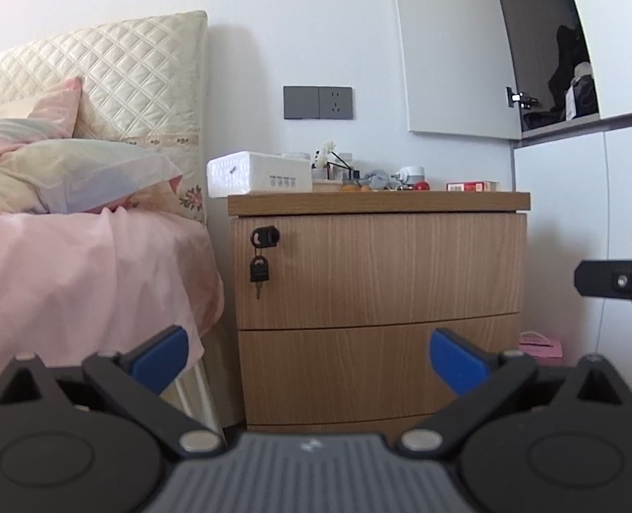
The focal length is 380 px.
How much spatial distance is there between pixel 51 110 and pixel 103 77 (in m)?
0.15

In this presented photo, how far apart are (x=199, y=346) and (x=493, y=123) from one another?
3.060 ft

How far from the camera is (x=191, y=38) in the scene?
73.4 cm

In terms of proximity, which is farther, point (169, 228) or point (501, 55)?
point (501, 55)

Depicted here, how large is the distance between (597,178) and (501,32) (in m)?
0.56

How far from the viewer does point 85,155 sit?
423mm

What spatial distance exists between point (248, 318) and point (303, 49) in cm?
72.4

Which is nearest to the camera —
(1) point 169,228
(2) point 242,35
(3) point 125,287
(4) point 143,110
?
(3) point 125,287

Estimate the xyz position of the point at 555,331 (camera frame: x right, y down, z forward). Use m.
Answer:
(0.612, 0.197, 0.809)

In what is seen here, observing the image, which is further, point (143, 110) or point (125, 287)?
point (143, 110)

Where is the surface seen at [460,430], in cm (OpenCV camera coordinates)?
(2.8, 3.4, 6.3)

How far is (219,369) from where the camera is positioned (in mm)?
609

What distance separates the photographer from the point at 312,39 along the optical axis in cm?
85.9

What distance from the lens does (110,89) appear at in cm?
68.4

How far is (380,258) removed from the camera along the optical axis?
0.47 metres

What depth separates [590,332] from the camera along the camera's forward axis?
0.68m

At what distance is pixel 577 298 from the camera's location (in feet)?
2.39

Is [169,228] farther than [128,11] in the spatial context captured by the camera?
No

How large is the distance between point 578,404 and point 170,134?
0.80 m

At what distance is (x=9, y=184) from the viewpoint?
309 mm

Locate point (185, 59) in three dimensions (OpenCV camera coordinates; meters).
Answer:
(-0.293, -0.439, 0.726)

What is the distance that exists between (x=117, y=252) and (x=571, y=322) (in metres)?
0.93

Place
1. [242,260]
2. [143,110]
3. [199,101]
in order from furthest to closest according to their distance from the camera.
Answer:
[199,101] > [143,110] > [242,260]
